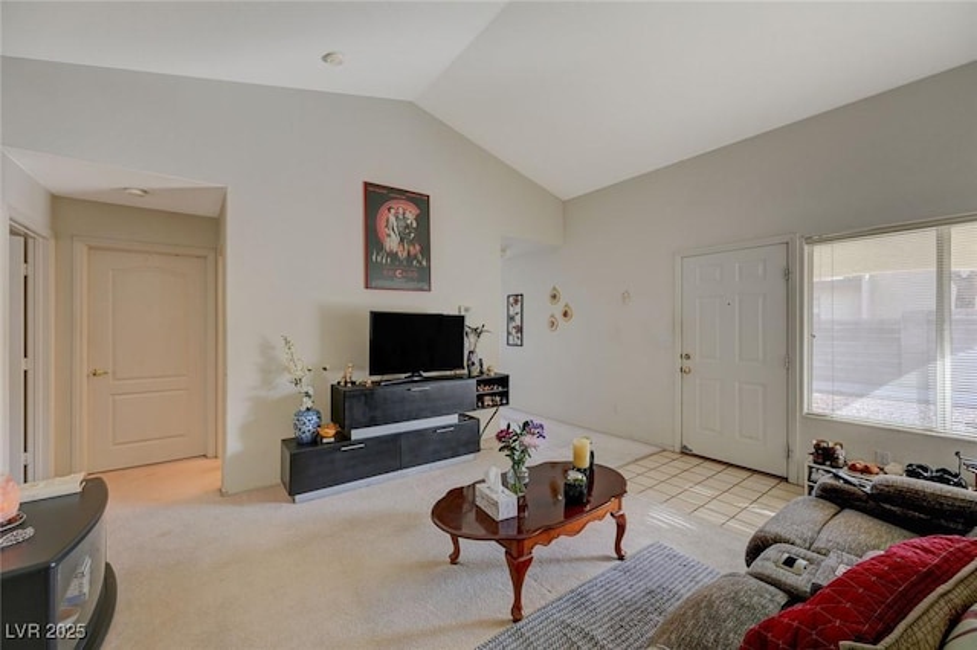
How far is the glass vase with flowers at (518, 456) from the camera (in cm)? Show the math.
Opposite edges: (539, 421), (512, 491)
Physical size ≈ 40.1 cm
Size in the image = √((539 - 512)² + (491 - 421)²) = 75 px
Focal length ≈ 410 px
Distance = focal length · physical size / size in the image = 410 · 40.1 / 75 = 219.2 cm
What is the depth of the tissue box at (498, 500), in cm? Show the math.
Opposite edges: (476, 485), (516, 516)
Physical size ≈ 24.8 cm
Size in the image = √((516 - 476)² + (516 - 485)²) = 51 px
Distance = focal length · physical size / size in the image = 410 · 24.8 / 51 = 199.4 cm
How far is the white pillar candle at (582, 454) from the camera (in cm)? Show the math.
Opposite edges: (582, 437), (581, 468)
Physical size ≈ 18.4 cm
Size in the image = √((582 - 581)² + (468 - 437)²) = 31 px
Distance = focal length · physical size / size in the image = 410 · 18.4 / 31 = 243.4 cm
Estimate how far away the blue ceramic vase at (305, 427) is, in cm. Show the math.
Opposite edges: (307, 407), (307, 444)
Physical size ≈ 29.8 cm
Size in the image = 444 - 407 = 37 px
Distance = focal length · physical size / size in the image = 410 · 29.8 / 37 = 330.2 cm
